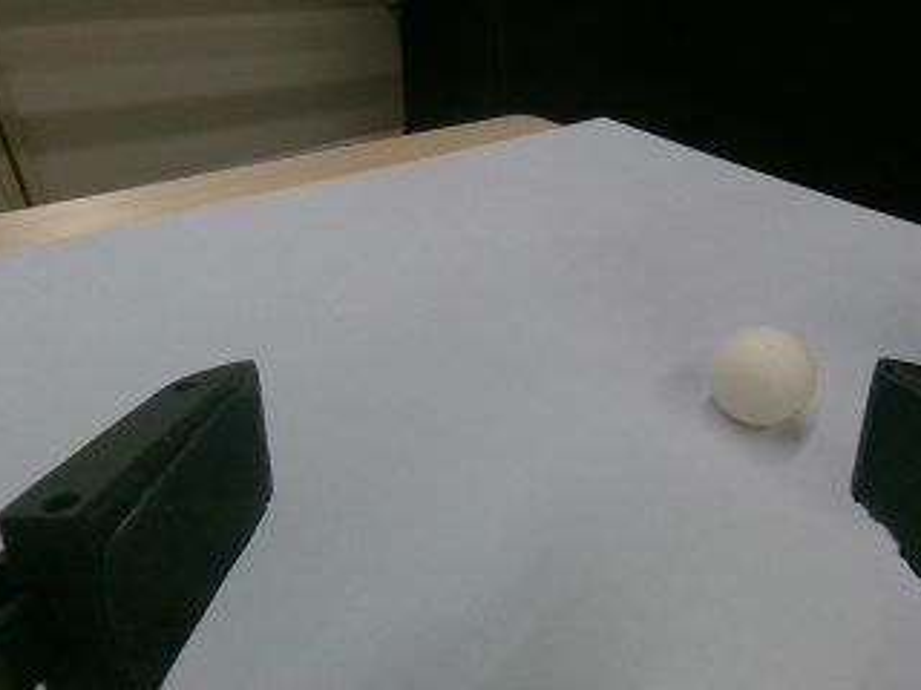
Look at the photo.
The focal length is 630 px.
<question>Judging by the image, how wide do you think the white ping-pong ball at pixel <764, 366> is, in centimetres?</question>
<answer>3.7 cm or so.</answer>
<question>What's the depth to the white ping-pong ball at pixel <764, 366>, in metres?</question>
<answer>Looks like 0.232 m.</answer>
